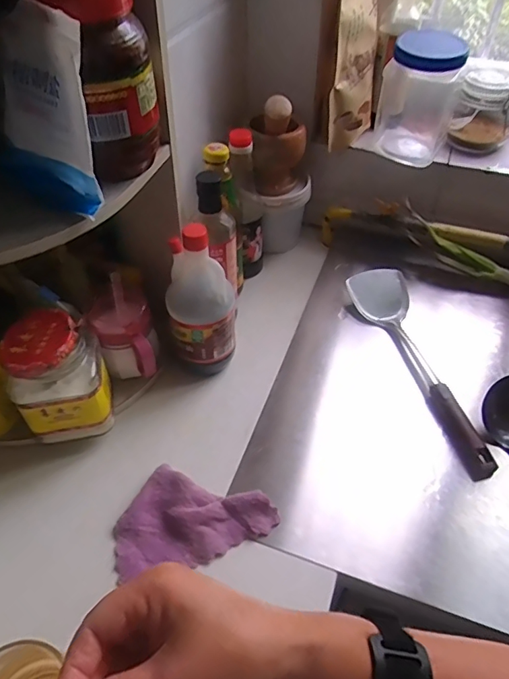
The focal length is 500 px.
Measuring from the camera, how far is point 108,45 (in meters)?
0.399

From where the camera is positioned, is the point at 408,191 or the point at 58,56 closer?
the point at 58,56

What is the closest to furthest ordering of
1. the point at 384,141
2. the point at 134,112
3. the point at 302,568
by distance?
the point at 134,112, the point at 302,568, the point at 384,141

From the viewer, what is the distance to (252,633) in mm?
253

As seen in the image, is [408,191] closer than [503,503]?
No

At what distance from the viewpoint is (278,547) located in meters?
0.537

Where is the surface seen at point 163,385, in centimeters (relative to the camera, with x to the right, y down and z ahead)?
(-12.5, 6.4, 68.4)

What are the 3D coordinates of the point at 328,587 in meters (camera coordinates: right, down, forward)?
(0.078, 0.261, 0.521)

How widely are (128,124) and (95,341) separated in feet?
0.829

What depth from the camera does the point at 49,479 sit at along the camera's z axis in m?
0.651

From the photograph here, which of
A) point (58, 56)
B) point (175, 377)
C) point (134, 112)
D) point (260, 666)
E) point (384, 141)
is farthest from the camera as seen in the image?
point (384, 141)

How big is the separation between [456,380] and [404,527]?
23.2cm

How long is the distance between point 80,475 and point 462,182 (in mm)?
725

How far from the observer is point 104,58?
1.339 feet

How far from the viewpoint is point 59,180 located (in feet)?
1.424

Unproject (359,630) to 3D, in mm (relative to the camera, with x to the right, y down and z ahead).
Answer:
(59, 164, 279)

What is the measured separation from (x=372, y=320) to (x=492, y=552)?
1.163 feet

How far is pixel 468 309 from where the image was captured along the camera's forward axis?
0.782m

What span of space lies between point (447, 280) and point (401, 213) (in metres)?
0.136

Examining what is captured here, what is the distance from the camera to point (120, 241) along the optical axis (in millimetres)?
660

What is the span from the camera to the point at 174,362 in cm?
68.7

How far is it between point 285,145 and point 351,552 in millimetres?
562

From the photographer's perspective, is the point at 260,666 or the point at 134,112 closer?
the point at 260,666
